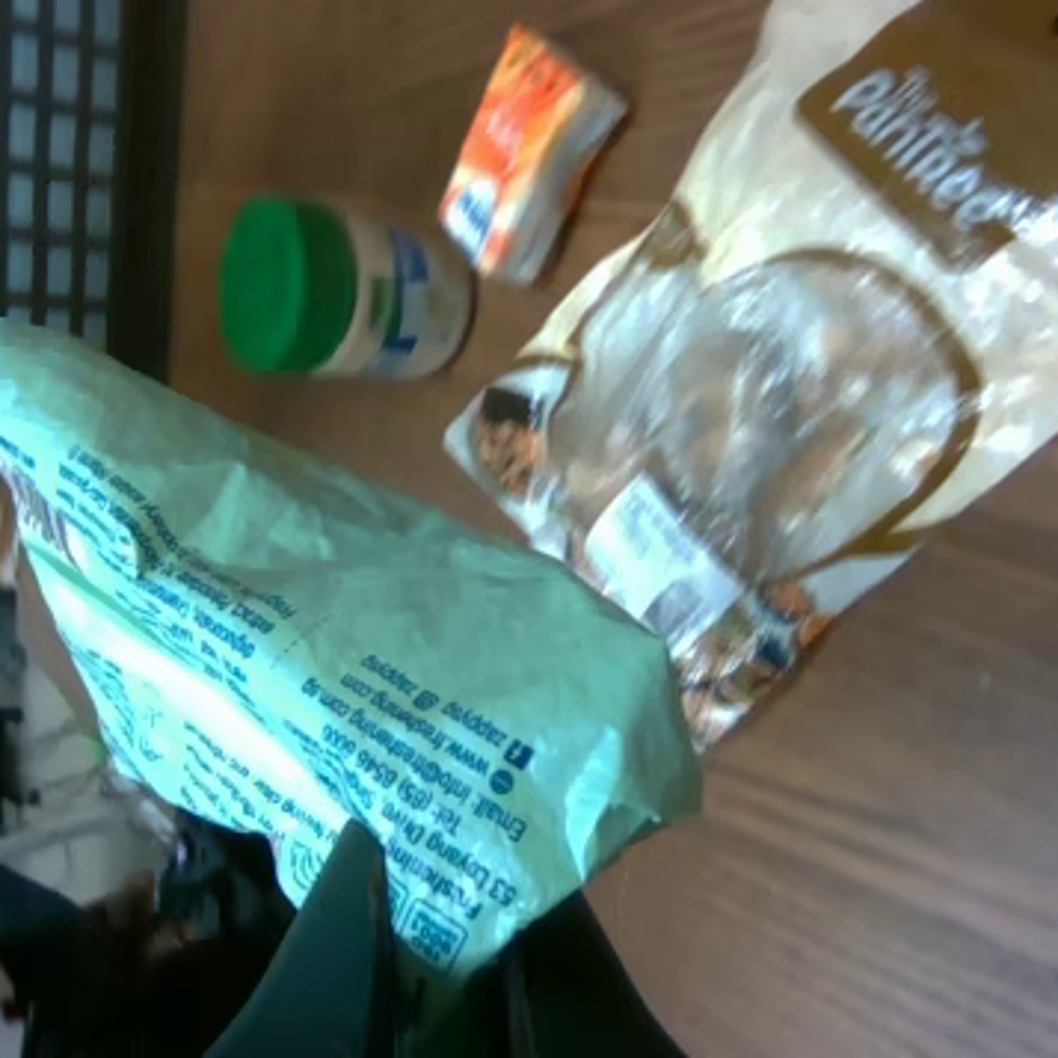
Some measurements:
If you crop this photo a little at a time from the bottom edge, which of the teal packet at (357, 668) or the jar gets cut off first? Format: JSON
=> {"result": "the teal packet"}
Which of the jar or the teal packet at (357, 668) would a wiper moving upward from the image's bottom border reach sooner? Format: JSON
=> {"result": "the teal packet"}
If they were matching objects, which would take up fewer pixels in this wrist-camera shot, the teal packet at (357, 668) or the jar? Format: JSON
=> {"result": "the jar"}
